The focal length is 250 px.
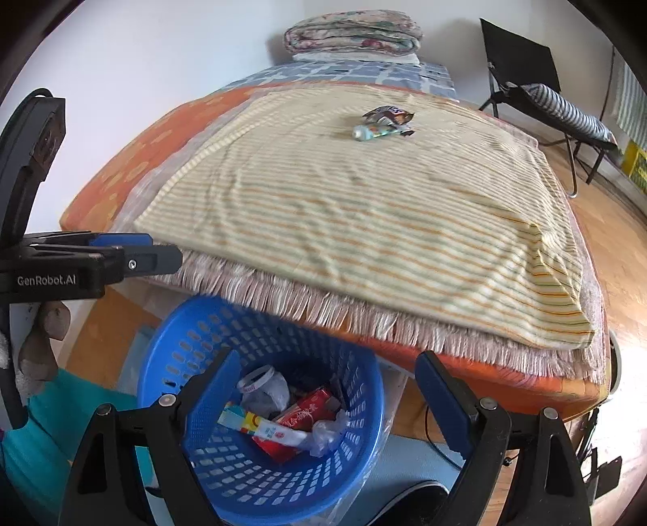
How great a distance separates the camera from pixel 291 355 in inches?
16.39

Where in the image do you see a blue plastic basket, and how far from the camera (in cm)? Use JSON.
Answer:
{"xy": [201, 336], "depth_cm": 28.6}

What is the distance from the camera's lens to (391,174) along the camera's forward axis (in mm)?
244

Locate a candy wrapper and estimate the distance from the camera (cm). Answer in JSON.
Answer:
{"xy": [387, 113], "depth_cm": 27.5}

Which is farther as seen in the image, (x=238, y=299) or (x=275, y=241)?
(x=275, y=241)

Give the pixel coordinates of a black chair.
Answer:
(525, 77)

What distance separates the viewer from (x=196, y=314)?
10.40 inches

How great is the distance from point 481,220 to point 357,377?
203mm

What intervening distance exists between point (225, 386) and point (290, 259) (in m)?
0.121

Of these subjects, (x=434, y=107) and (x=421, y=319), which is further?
(x=434, y=107)

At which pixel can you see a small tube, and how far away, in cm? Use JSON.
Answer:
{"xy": [373, 132], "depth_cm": 28.1}

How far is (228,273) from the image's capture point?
197mm

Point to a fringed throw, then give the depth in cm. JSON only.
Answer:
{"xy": [282, 291], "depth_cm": 18.6}

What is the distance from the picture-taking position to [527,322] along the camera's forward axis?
0.152 metres

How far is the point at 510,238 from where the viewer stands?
0.192 meters

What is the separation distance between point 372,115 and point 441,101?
242 millimetres

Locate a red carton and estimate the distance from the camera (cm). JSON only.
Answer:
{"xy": [307, 412], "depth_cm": 36.2}

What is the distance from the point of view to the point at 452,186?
23.1 cm

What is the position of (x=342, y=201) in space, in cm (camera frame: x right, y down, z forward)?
(1.6, -7.5, 22.5)

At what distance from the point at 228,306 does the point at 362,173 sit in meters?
0.216

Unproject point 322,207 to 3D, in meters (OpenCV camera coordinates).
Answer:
(-0.003, -0.068, 0.223)

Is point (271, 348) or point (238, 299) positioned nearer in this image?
point (238, 299)

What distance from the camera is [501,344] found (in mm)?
153
